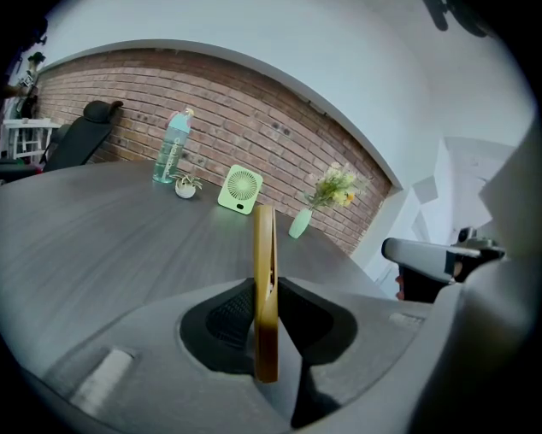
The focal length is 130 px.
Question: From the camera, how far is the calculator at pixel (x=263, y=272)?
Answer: Approx. 10.2 cm.

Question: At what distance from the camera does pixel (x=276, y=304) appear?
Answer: Approx. 9.7 cm.

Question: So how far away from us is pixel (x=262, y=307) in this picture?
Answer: Approx. 9.5 cm.

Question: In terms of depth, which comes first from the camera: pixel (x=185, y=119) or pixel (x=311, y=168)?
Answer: Pixel (x=185, y=119).

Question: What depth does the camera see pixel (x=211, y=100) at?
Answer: Approx. 50.3 cm.

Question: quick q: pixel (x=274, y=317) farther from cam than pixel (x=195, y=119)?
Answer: No.

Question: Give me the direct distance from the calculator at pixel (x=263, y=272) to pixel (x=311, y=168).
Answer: Approx. 77.5 cm.

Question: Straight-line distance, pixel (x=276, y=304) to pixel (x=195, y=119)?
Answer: Approx. 83.7 cm.

